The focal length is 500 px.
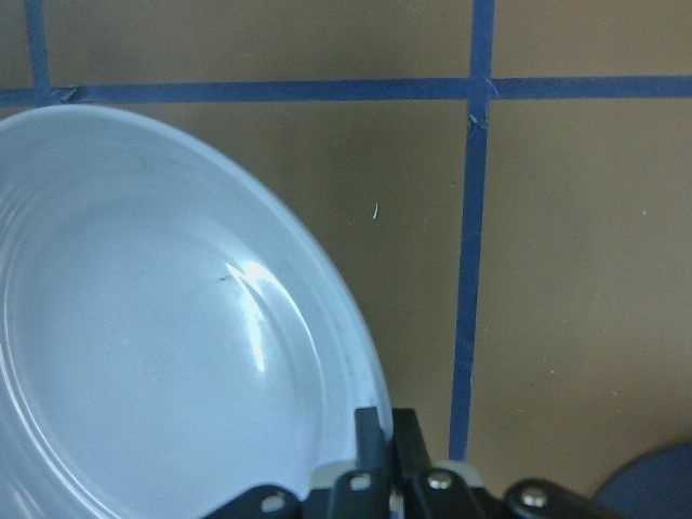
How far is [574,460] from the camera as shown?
268 mm

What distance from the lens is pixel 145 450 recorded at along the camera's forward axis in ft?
0.632

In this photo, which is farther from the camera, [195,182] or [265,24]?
[265,24]

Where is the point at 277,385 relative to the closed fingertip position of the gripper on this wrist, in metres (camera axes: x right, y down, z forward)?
(-0.037, -0.012, 0.020)

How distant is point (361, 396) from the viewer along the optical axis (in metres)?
0.165

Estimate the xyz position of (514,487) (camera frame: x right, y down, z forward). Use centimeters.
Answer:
(3.7, 5.0, 11.1)

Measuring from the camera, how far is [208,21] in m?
0.258

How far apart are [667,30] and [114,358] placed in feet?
0.898

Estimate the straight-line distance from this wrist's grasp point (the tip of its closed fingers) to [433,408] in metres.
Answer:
0.124

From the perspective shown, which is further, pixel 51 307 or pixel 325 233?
pixel 325 233

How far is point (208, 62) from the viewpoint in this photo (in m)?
0.262

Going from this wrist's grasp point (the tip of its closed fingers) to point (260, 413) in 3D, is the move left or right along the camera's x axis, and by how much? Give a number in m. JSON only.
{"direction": "left", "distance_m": 0.044}

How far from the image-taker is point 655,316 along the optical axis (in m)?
0.249

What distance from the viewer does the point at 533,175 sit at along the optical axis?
0.246 metres

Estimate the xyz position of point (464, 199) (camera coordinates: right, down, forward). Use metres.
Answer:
(0.058, -0.030, 0.253)

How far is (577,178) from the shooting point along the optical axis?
0.797 ft

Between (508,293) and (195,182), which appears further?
(508,293)

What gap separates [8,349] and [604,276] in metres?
0.266

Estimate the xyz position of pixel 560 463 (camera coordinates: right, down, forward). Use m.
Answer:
(0.114, 0.110, 0.270)

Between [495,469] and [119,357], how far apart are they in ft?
0.672

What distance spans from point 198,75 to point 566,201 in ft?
0.650

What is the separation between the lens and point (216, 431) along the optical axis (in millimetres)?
186

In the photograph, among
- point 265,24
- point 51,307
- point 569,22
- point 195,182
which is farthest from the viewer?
point 265,24

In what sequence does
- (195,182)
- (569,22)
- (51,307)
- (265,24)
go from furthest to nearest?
(265,24), (569,22), (51,307), (195,182)

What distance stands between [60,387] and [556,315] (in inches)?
8.95

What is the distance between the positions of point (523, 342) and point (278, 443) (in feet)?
0.470

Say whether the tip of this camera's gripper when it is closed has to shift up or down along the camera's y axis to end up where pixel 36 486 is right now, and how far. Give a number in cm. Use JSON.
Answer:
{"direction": "down", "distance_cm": 3.2}
